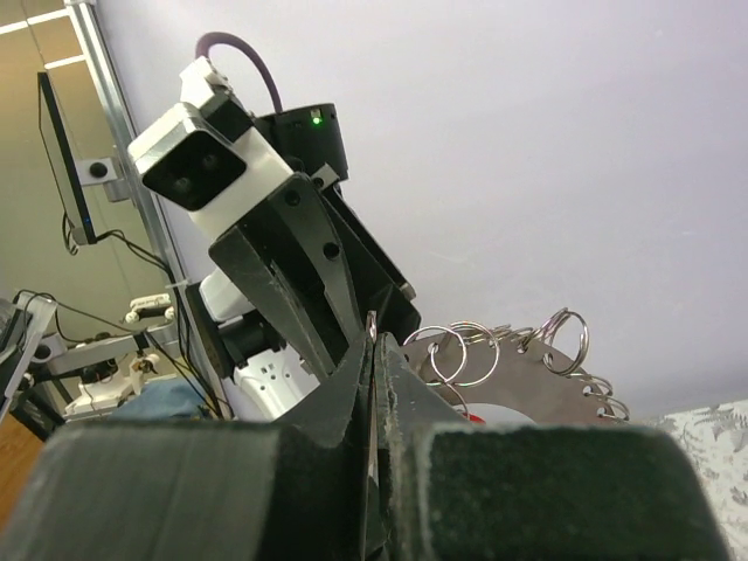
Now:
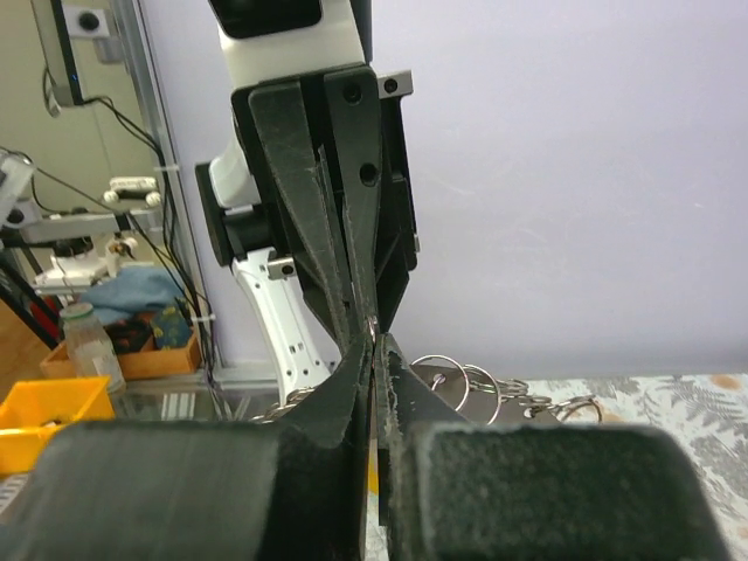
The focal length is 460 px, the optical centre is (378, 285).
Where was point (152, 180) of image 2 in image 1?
[168, 296]
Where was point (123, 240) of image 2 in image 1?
[145, 357]
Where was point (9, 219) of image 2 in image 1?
[37, 355]
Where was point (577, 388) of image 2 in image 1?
hidden
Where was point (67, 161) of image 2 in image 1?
[90, 291]
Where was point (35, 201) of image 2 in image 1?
[60, 335]
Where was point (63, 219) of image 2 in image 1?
[87, 346]
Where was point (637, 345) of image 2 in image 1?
[665, 380]
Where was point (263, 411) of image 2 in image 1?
hidden
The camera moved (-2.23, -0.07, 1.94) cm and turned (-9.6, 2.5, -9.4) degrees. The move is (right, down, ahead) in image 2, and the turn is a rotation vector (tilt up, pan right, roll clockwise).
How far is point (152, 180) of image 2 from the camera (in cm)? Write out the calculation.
Match in image 1: (168, 296)
Lens distortion: small
Corrected for the turn = (168, 296) rotated by (9.6, -2.5, 9.4) degrees = (147, 180)
Disparity in x = 147 - 152 = -5 px, too small to triangulate
Estimated depth ~ 173.8 cm
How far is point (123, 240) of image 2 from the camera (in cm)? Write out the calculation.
Match in image 1: (145, 357)
Lens distortion: small
Corrected for the turn = (145, 357) rotated by (9.6, -2.5, 9.4) degrees = (118, 239)
Disparity in x = 118 - 123 = -5 px, too small to triangulate
Estimated depth ~ 124.2 cm
